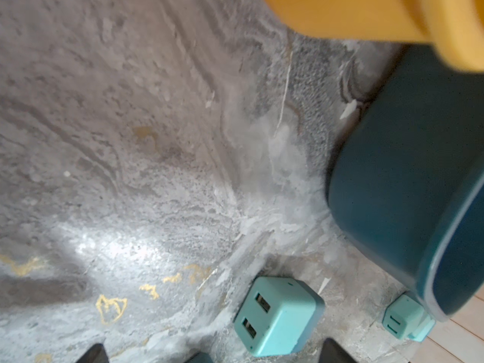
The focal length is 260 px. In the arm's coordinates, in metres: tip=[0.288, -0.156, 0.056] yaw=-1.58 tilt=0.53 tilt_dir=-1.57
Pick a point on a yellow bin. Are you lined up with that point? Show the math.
Yellow bin: pixel (340, 3)
Spot straight below the gripper: (172, 281)
Offset right in the picture ≈ 0.036 m
Offset up in the picture ≈ 0.101 m
Picture right, in the arm's axes = (cos(yaw), sin(yaw)) = (cos(-1.58), sin(-1.58)) = (-0.009, -1.000)
Picture up, in the arm's axes = (-sin(yaw), cos(yaw)) = (1.000, -0.009)
Move = offset right · picture right + offset up · picture up = 0.036 · (-0.009, -1.000) + 0.101 · (1.000, -0.009) = (0.101, -0.037) m
Target = tip + move = (0.288, -0.156) + (0.101, -0.037) = (0.389, -0.193) m
Length of the move = √(0.101² + (-0.037)²) = 0.108 m
Lined up (within 0.02 m)? 0.108 ≥ 0.02, so no
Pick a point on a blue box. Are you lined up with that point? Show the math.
Blue box: pixel (282, 309)
Spot straight below the gripper: (172, 281)
Offset right in the picture ≈ 0.053 m
Offset up in the picture ≈ -0.026 m
Picture right, in the arm's axes = (cos(yaw), sin(yaw)) = (cos(-1.58), sin(-1.58)) = (-0.009, -1.000)
Picture up, in the arm's axes = (-sin(yaw), cos(yaw)) = (1.000, -0.009)
Move = offset right · picture right + offset up · picture up = 0.053 · (-0.009, -1.000) + (-0.026) · (1.000, -0.009) = (-0.026, -0.053) m
Target = tip + move = (0.288, -0.156) + (-0.026, -0.053) = (0.262, -0.209) m
Length of the move = √((-0.026)² + (-0.053)²) = 0.059 m
Lined up (within 0.02 m)? 0.059 ≥ 0.02, so no
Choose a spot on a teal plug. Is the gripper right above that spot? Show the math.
Teal plug: pixel (408, 322)
Spot straight below the gripper: (172, 281)
Offset right in the picture ≈ 0.273 m
Offset up in the picture ≈ -0.162 m
Picture right, in the arm's axes = (cos(yaw), sin(yaw)) = (cos(-1.58), sin(-1.58)) = (-0.009, -1.000)
Picture up, in the arm's axes = (-sin(yaw), cos(yaw)) = (1.000, -0.009)
Move = offset right · picture right + offset up · picture up = 0.273 · (-0.009, -1.000) + (-0.162) · (1.000, -0.009) = (-0.164, -0.272) m
Target = tip + move = (0.288, -0.156) + (-0.164, -0.272) = (0.124, -0.428) m
Length of the move = √((-0.164)² + (-0.272)²) = 0.318 m
Lined up (within 0.02 m)? 0.318 ≥ 0.02, so no
